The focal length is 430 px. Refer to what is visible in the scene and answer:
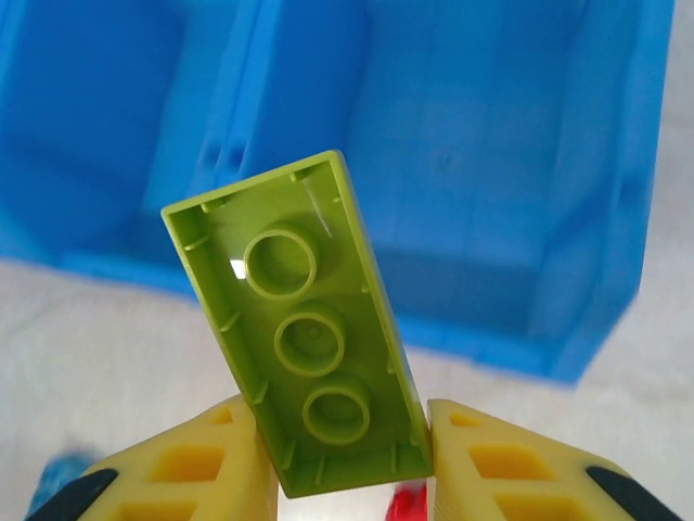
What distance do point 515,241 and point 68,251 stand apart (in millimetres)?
271

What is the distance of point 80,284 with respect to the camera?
1.071ft

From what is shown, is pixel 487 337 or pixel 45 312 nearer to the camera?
pixel 487 337

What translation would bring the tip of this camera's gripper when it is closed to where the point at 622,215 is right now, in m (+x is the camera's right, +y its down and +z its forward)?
(0.086, -0.049, 0.038)

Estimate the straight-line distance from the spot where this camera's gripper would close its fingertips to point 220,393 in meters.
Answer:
0.211

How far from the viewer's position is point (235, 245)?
0.266 feet

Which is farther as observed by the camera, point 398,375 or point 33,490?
point 33,490

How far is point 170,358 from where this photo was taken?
295 mm

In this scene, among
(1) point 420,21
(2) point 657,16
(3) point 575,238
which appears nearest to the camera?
(2) point 657,16

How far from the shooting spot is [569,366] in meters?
0.165

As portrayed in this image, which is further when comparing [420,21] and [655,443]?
[420,21]

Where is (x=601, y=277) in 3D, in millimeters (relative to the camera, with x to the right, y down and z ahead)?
(81, 5, 132)

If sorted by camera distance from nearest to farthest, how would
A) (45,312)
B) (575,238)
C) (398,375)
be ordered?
(398,375), (575,238), (45,312)

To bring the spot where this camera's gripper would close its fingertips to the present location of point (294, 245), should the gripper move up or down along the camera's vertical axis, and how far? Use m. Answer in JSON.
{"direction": "up", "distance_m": 0.038}

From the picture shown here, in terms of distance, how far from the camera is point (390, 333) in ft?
0.252

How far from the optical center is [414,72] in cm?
27.3

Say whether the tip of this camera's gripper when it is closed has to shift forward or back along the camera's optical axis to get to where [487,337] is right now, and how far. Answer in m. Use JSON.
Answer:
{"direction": "forward", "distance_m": 0.096}

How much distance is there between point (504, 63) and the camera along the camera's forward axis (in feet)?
0.846

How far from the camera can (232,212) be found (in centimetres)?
7.9

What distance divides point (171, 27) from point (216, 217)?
308 mm

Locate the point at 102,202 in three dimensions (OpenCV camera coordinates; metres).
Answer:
(-0.162, -0.040, 0.286)

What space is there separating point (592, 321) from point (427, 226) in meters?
0.127

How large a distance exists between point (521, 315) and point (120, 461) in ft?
0.705

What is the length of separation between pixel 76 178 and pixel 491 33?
275 millimetres

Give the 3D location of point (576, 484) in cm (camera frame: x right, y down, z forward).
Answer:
(3.2, 3.0, 5.8)

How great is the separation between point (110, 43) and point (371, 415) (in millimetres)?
297

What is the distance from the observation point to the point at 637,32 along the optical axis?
14.1 cm
